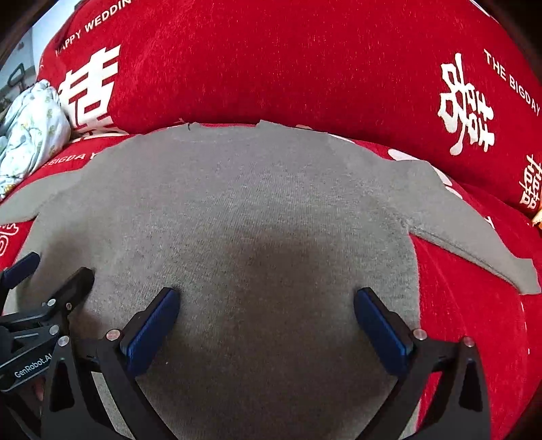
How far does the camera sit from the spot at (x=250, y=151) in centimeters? About 23.0 cm.
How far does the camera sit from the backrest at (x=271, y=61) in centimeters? About 23.6 cm.
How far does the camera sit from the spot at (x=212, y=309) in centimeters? About 10.3 cm.
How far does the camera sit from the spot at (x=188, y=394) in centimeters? About 7.2 cm.
